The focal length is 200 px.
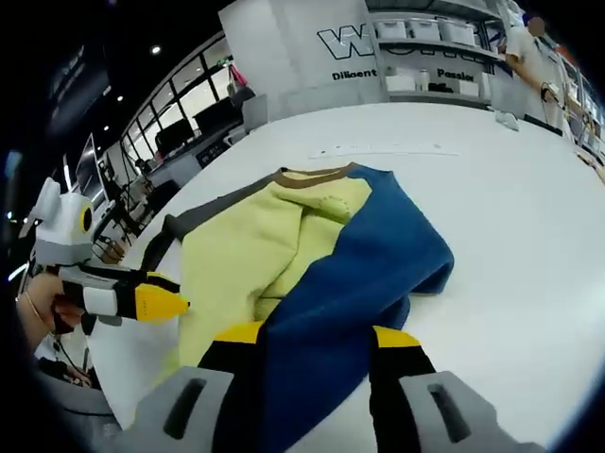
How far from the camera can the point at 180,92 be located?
250.1 cm

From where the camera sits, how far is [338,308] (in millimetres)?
122

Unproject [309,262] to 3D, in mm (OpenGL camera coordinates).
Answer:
(-4, -24, -183)

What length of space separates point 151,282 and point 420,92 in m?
2.061

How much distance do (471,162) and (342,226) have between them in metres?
0.261

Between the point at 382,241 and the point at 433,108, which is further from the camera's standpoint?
the point at 433,108

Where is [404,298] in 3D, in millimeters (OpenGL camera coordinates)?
(64, -44, -127)

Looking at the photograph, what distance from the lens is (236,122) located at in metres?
2.024

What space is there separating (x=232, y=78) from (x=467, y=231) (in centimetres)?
271.8

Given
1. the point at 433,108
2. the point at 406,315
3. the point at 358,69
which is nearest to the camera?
the point at 406,315

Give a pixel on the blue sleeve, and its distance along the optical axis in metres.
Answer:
[369, 255], 0.152 metres

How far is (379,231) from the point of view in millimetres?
161

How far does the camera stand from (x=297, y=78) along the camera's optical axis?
5.968ft

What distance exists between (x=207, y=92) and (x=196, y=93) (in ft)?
1.024

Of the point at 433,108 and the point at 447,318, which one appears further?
the point at 433,108

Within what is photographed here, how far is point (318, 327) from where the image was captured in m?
0.118

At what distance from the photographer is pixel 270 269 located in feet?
0.601

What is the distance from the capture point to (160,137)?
5.856 feet
